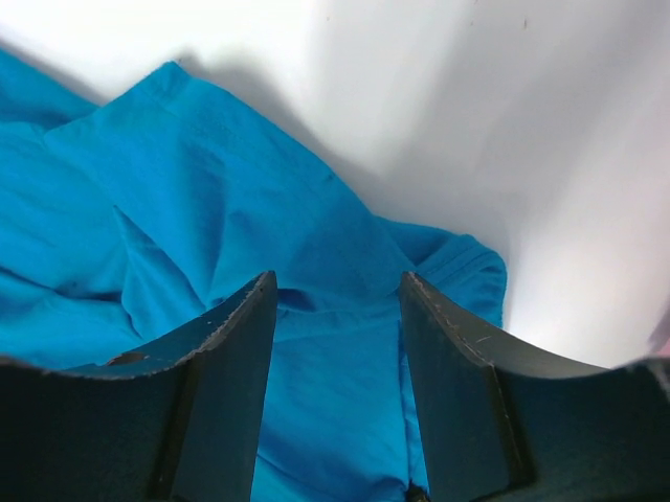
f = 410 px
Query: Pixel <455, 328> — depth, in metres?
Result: It's about 0.091 metres away.
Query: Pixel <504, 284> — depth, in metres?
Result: It's about 0.174 metres away.
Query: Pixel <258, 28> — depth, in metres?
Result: It's about 0.178 metres away.
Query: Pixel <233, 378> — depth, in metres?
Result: It's about 0.093 metres away.
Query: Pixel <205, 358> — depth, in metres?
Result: It's about 0.075 metres away.
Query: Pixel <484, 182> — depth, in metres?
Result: It's about 0.169 metres away.
